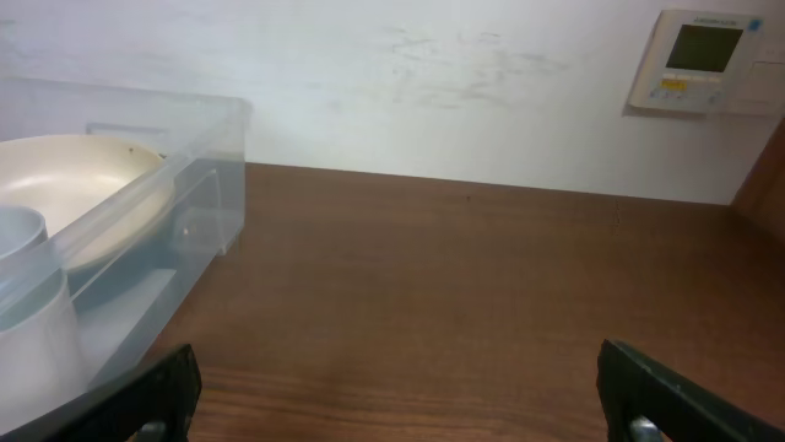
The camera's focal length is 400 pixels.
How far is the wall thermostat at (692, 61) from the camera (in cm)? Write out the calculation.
Real span ~ 13.8 cm
Opposite edges: (644, 57), (750, 66)
Span in pixels = sqrt((750 - 644)**2 + (66 - 57)**2) = 106 px
Depth = focal length * real span / span in pixels = 400 * 13.8 / 106 = 52.1 cm
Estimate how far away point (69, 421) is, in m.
0.06
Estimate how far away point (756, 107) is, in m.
0.54
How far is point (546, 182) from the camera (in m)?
0.62
